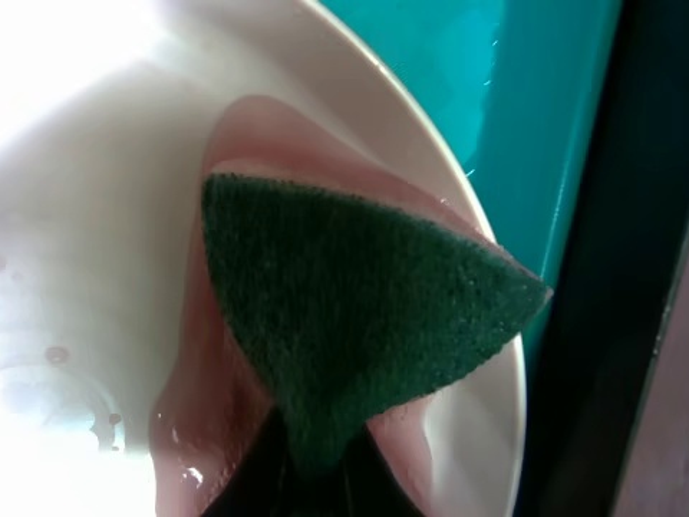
Query: distance from the surface at column 540, row 84 to the surface at column 165, row 98 (mm)? A rough figure will do.
Result: 74
Query: Let me know the depth of the surface at column 607, row 28. In mm, please. A rough figure will do.
Result: 97
Query: Range to the surface at column 284, row 313 (mm)? A rough figure will do.
Result: 79
Query: please estimate depth for the surface at column 152, row 214
In mm, please. A rough figure will do.
Result: 90
Query: What's the z-distance of the surface at column 609, row 28 from the camera (mm)? A rough figure will do.
Result: 97
Query: Estimate depth: the surface at column 165, row 98. In mm, please. A rough figure will do.
Result: 85
Query: what depth is the surface at column 540, row 84 at
In mm, please. A rough figure will do.
Result: 97
Query: please estimate depth for the surface at column 3, row 135
In mm, please. A rough figure will do.
Result: 80
